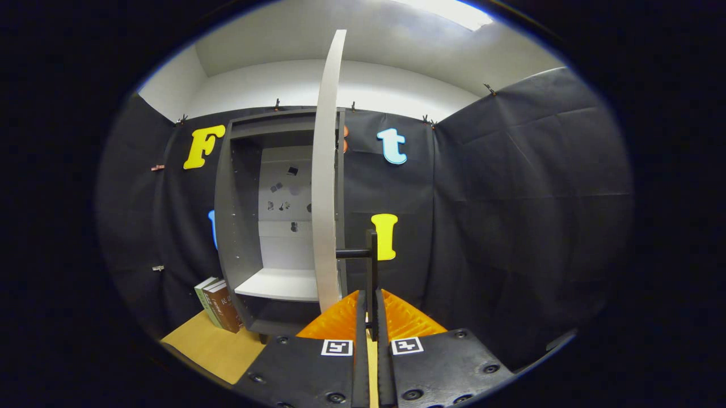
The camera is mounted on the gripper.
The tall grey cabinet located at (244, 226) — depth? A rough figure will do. I'd estimate 53 cm.
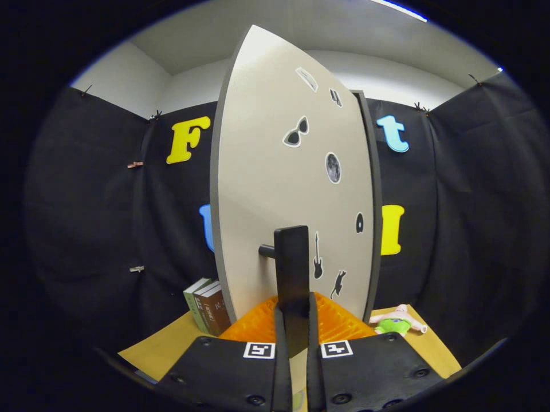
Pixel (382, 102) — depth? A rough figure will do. I'd estimate 76 cm.
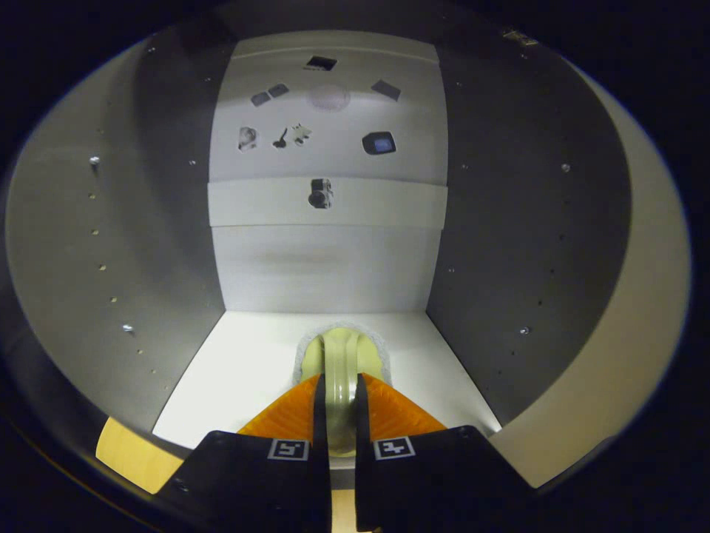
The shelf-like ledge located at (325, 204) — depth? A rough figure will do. I'd estimate 31 cm.
